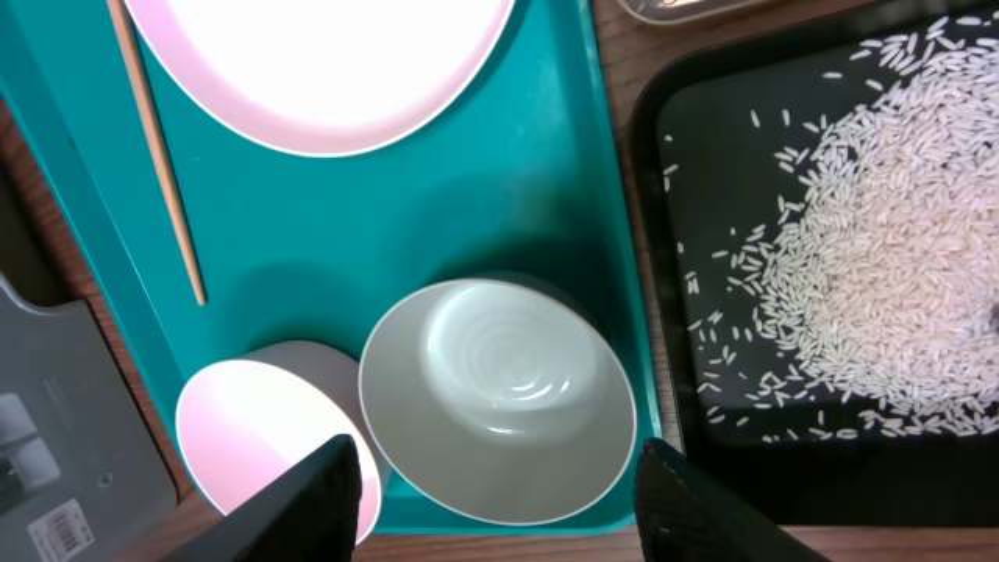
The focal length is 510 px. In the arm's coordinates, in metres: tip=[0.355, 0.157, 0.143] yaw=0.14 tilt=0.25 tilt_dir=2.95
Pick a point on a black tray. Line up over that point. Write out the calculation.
Black tray: pixel (871, 481)
Going straight down, the gripper lands at: (573, 249)
Offset right in the picture ≈ 0.141 m
Offset up in the picture ≈ -0.098 m
Picture right, in the arm's axes = (cos(yaw), sin(yaw)) = (cos(0.14), sin(0.14)) = (0.990, 0.140)
Picture up, in the arm's axes = (-sin(yaw), cos(yaw)) = (-0.140, 0.990)
Move = offset right × picture right + offset up × picture up = 0.141 × (0.990, 0.140) + (-0.098) × (-0.140, 0.990) = (0.153, -0.077) m
New position = tip + move = (0.355, 0.157) + (0.153, -0.077) = (0.508, 0.080) m
Length of the move = √(0.153² + (-0.077)²) = 0.171 m
Lined up before moving (within 0.02 m)? 0.171 ≥ 0.02, so no
